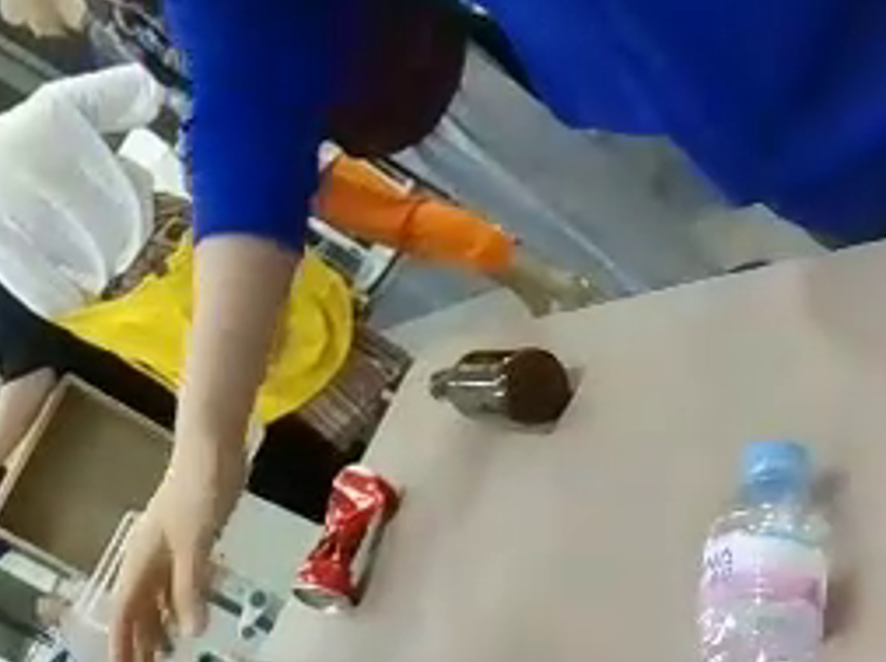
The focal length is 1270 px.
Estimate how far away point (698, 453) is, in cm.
68.1
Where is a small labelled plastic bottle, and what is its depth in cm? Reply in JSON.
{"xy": [765, 583], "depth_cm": 49.4}
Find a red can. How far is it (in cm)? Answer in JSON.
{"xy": [327, 583], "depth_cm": 103.3}
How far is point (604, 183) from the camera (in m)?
2.316
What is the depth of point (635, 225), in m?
2.349
